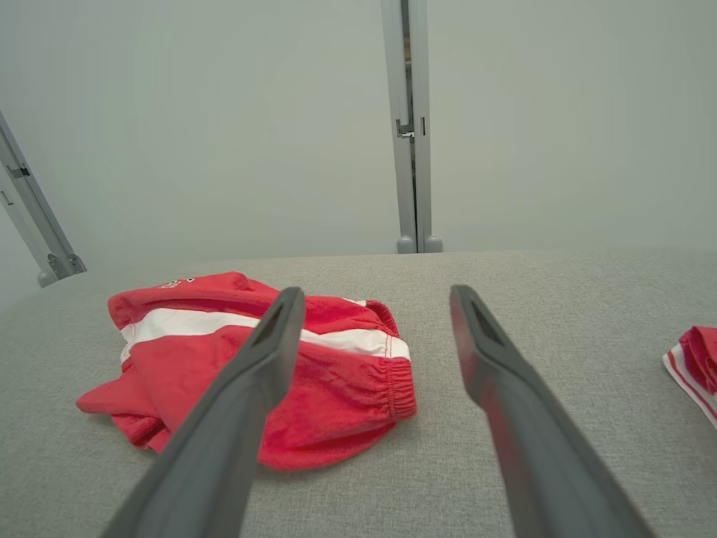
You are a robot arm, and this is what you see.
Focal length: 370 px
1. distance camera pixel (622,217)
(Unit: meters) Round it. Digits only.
0.77
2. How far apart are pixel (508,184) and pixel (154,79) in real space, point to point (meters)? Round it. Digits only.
0.80
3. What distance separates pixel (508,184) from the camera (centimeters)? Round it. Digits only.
78
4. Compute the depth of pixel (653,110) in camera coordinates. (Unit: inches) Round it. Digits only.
26
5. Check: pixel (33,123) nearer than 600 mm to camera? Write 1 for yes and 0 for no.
0
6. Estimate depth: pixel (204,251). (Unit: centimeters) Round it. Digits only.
101
